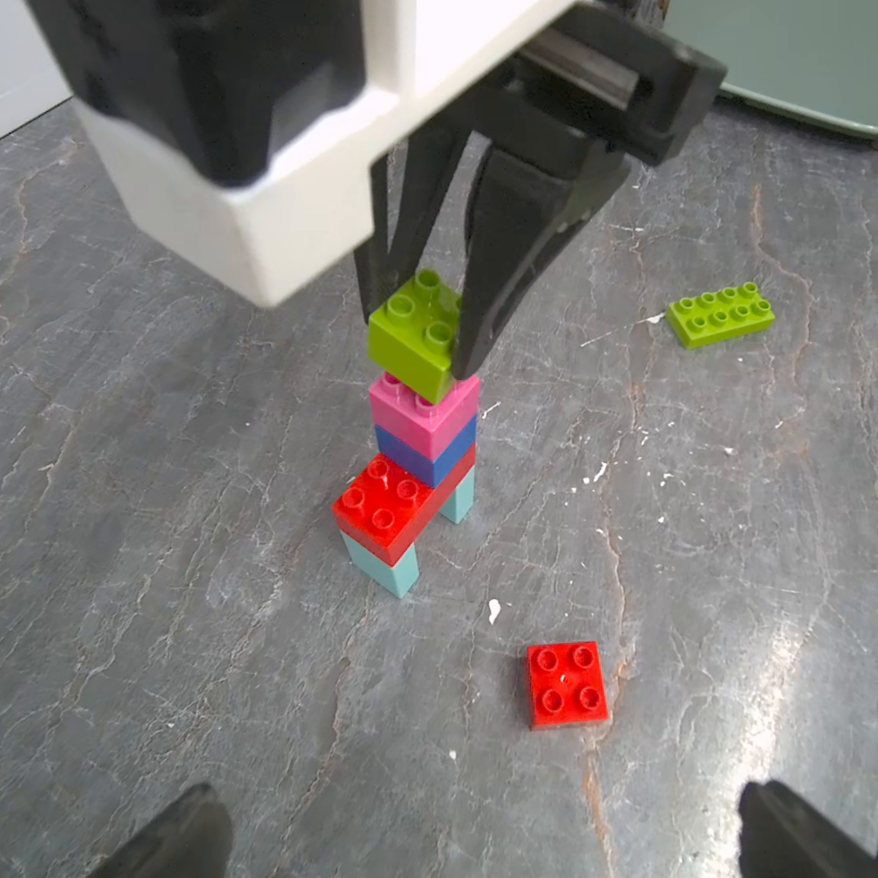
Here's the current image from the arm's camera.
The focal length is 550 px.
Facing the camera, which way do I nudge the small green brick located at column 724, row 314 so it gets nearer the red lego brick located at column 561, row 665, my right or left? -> right
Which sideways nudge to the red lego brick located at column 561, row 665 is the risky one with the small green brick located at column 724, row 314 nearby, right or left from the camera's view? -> right
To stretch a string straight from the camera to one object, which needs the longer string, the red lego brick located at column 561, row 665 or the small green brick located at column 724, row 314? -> the small green brick
